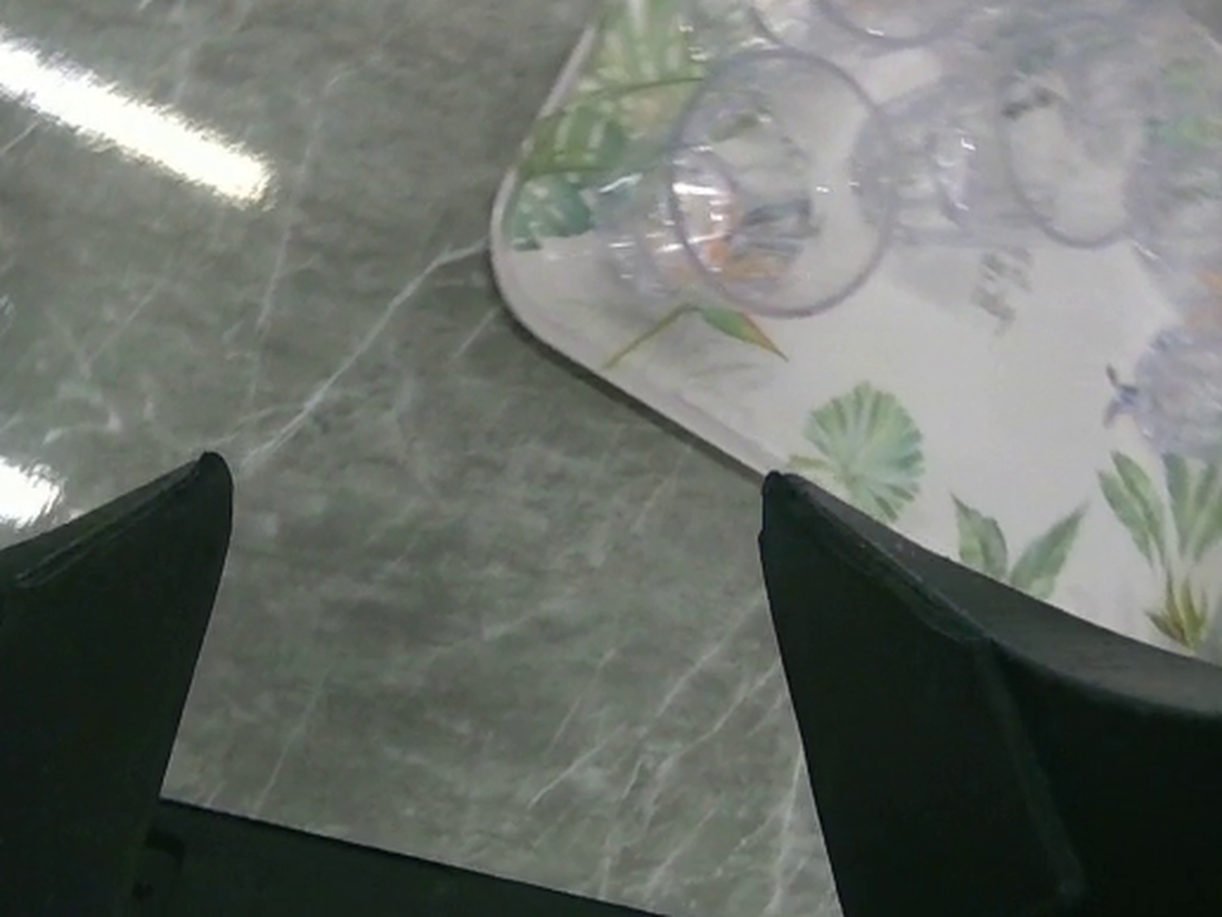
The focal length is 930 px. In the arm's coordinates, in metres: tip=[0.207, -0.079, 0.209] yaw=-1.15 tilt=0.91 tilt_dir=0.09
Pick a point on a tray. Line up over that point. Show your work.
Tray: at (955, 396)
Where the gripper would land: (304, 403)
Offset right in the image ≈ 0.294 m
Offset up in the image ≈ -0.001 m
Image right, in the arm's axes = (cos(yaw), sin(yaw)) = (cos(-1.15), sin(-1.15)) = (0.408, -0.913)
Image up, in the arm's axes = (-sin(yaw), cos(yaw)) = (0.913, 0.408)
Move = offset right * image right + offset up * image up = 0.294 * (0.408, -0.913) + (-0.001) * (0.913, 0.408) = (0.119, -0.269) m
New position = tip + move = (0.207, -0.079) + (0.119, -0.269) = (0.326, -0.348) m
Distance to move = sqrt(0.119^2 + (-0.269)^2) = 0.294 m
Lined up before the move (within 0.02 m)? 0.294 >= 0.02, so no
